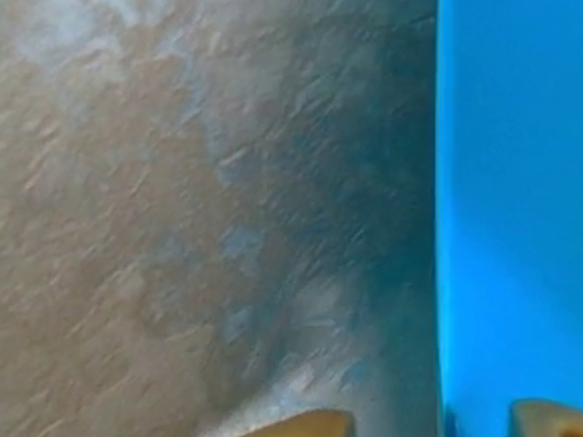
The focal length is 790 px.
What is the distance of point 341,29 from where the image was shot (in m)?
0.092

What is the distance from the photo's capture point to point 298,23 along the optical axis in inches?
3.46

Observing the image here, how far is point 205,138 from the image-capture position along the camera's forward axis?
0.086 metres

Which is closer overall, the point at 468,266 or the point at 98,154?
the point at 98,154

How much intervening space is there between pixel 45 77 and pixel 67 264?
19mm

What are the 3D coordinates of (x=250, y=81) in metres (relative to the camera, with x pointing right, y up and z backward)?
(-0.004, 0.015, -0.087)

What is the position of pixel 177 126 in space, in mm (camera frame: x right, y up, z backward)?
(-11, 10, -83)

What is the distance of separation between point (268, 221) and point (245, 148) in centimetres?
1.0

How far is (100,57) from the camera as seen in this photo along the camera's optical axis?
0.248ft

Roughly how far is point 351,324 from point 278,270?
18 mm

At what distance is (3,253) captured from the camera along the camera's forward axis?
77mm

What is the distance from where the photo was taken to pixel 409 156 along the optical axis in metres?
0.107

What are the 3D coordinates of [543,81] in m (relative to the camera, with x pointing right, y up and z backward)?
(0.028, 0.015, -0.085)

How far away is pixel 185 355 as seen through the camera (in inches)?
3.72

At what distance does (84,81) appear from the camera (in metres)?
0.076

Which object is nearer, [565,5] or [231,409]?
[565,5]

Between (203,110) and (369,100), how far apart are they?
0.024 meters

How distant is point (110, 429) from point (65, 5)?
0.151 ft

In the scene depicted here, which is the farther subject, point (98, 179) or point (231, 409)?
point (231, 409)

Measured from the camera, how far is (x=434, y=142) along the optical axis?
0.109m

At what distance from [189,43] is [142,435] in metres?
0.045
